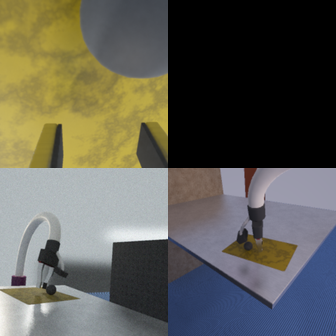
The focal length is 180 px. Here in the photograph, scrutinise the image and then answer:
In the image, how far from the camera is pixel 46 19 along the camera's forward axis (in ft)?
0.25

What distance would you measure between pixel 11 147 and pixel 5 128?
0.01 meters

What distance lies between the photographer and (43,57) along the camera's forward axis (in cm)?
8.4

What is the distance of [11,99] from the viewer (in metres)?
0.09

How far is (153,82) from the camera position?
0.11m

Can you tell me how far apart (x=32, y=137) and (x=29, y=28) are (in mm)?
60

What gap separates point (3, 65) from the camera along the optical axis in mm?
81

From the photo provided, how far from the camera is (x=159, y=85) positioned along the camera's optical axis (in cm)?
11.0

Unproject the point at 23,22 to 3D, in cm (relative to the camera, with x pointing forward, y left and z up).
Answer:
(7.5, 2.5, 2.5)

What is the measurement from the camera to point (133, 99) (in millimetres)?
110

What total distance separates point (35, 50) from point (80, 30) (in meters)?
0.02

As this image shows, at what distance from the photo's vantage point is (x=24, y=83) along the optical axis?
0.286ft

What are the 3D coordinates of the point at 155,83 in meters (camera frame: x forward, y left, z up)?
(0.109, -0.042, 0.000)

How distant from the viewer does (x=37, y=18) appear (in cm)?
7.5

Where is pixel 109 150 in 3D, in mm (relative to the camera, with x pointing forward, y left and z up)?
(126, -17, -46)

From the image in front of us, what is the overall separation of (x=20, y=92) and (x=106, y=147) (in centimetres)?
6.9
